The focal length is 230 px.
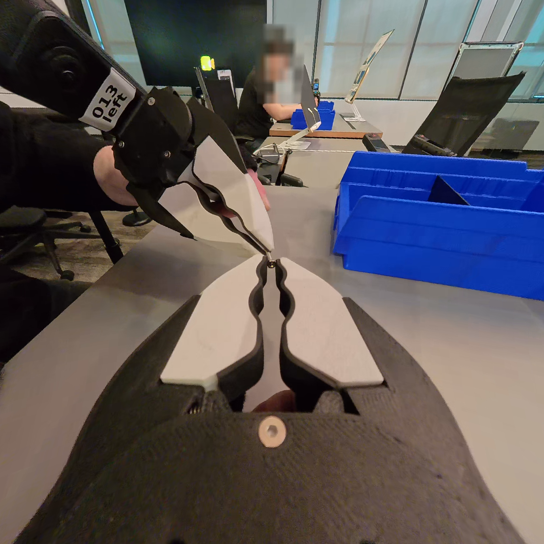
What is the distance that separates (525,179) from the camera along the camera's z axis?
0.348 metres

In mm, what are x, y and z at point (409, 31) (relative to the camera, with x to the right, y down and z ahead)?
(2115, -3692, 3501)

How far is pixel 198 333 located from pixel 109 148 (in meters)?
0.302

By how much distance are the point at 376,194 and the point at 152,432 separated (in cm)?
45.1

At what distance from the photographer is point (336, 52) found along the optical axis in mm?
3743

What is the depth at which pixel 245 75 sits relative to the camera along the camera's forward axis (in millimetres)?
3003

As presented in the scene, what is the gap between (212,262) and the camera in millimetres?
306

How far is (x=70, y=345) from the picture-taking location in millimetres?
207

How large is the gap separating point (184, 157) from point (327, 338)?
6.72 inches

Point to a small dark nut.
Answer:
[271, 264]

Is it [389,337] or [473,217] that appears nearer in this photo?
[389,337]

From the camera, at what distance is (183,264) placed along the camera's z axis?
0.990 feet

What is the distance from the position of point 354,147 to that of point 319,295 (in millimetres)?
1485

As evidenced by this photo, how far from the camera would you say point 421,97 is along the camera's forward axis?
3.951 m

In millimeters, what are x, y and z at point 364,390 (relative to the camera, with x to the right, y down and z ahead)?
(25, 32, 62)

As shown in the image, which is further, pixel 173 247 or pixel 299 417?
pixel 173 247

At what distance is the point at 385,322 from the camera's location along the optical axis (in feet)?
0.762

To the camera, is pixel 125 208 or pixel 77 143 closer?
pixel 77 143
